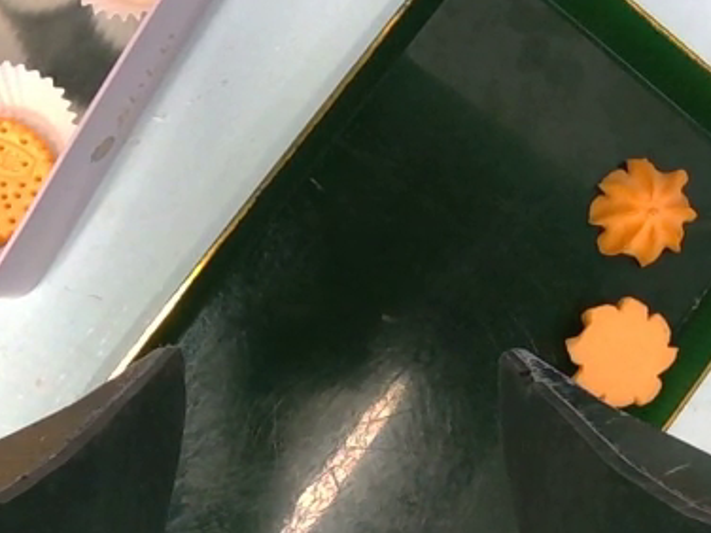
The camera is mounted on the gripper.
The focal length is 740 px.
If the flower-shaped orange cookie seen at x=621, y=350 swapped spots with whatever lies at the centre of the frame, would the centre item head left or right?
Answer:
Right.
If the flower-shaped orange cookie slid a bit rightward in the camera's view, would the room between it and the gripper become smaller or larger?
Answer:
Larger.
